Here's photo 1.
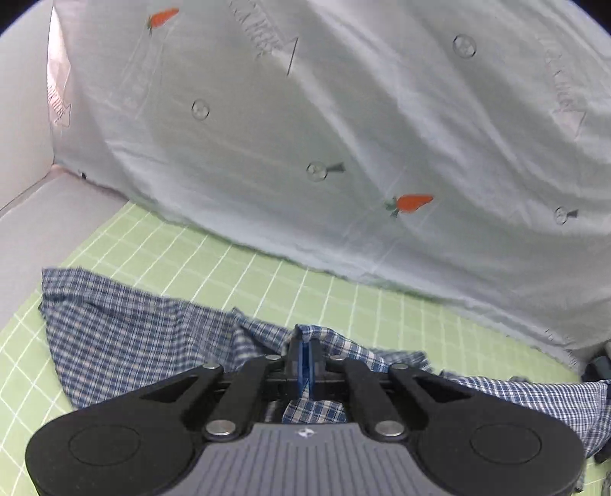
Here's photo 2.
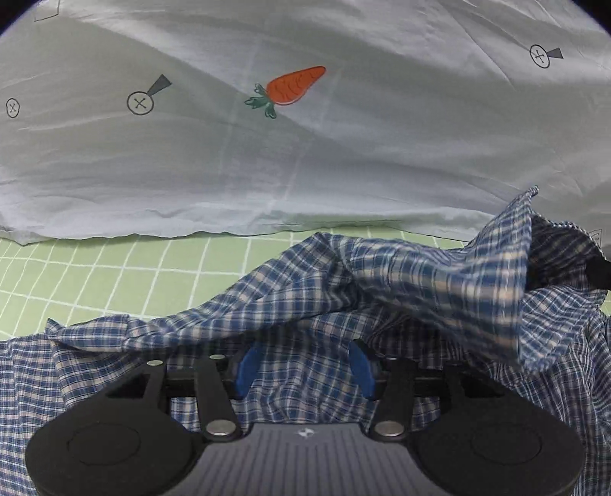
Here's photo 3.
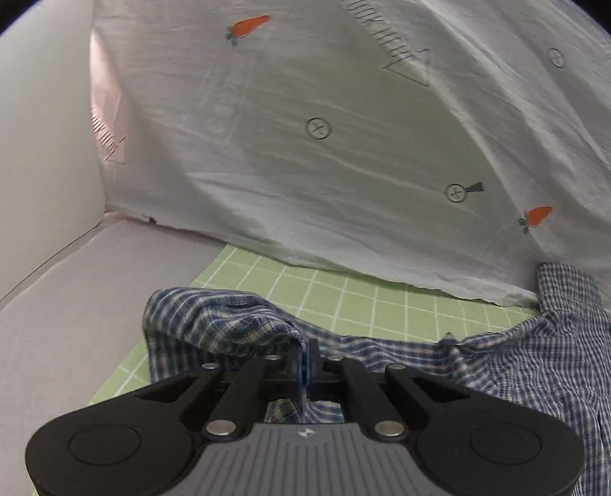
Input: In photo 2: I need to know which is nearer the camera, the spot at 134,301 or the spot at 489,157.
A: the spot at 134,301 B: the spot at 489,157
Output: A
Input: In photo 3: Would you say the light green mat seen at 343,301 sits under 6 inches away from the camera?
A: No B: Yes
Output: A
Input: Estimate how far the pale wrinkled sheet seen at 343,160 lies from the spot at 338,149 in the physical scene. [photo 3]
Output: 0.6 inches.
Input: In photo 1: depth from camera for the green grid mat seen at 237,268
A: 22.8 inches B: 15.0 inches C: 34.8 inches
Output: B
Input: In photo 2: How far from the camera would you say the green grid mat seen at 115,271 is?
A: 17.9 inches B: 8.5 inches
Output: B
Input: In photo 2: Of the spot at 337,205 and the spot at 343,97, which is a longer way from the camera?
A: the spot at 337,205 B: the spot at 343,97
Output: A
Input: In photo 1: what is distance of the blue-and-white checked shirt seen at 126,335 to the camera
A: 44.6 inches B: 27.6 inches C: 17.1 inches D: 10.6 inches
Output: D
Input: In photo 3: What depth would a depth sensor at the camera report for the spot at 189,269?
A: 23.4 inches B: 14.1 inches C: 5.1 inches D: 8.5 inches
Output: B
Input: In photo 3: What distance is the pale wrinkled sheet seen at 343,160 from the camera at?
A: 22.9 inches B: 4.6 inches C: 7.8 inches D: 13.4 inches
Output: D
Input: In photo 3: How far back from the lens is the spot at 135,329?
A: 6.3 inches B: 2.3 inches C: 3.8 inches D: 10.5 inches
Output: D
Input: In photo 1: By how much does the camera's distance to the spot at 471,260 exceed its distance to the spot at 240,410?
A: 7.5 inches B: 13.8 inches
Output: B
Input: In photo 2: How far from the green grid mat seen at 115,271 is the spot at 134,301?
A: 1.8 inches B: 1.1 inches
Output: A
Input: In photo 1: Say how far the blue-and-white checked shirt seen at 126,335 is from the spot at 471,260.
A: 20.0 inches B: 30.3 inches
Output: A
